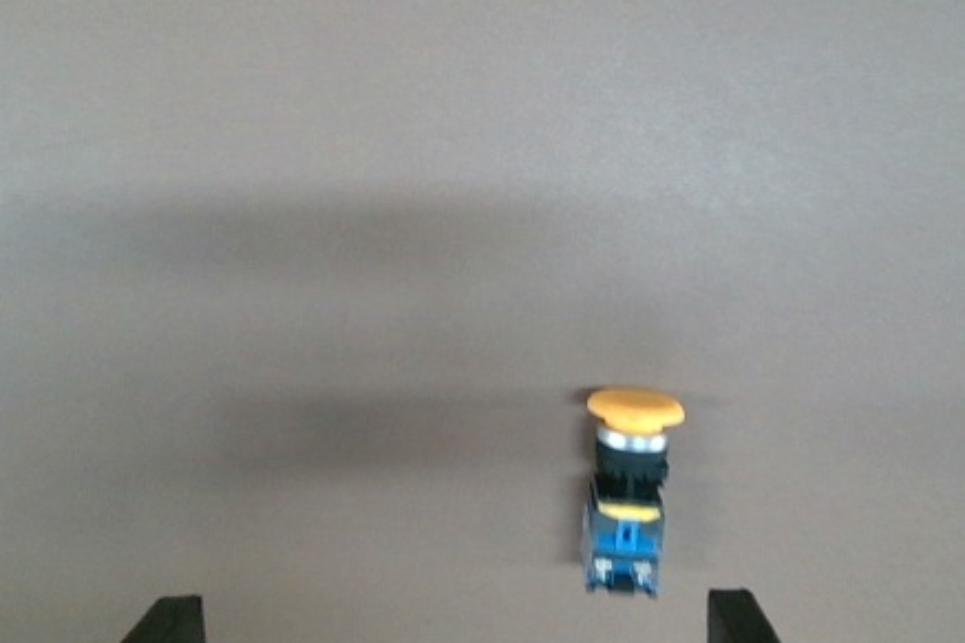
- Approach-axis distance from fingertips to the tiny orange-capped push button, please. Report lengths in centimetres.
= 17.6
- What is the lateral distance, with direction, from the gripper tips to the tiny orange-capped push button, in centimetres? Count right as positive.
= +6.2
